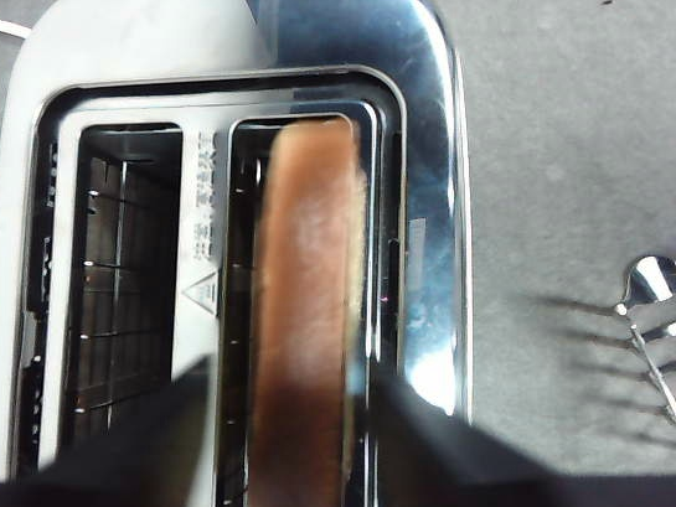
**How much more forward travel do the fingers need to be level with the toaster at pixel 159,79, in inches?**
3.2 inches.

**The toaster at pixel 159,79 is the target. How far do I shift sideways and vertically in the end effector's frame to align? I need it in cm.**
4.2 centimetres left / 6.1 centimetres up.

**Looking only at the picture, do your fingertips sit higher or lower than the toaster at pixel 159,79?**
Lower.

